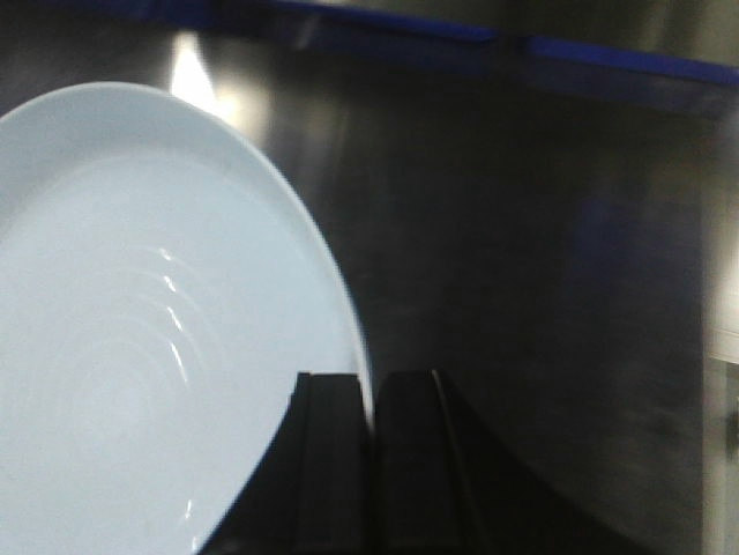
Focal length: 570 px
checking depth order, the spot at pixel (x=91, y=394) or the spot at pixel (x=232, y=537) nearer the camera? The spot at pixel (x=232, y=537)
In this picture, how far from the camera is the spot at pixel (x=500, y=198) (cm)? Approx. 33.1 centimetres
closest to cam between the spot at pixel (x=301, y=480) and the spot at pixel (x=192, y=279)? The spot at pixel (x=301, y=480)
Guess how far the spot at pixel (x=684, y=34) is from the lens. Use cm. Approx. 31.2 centimetres
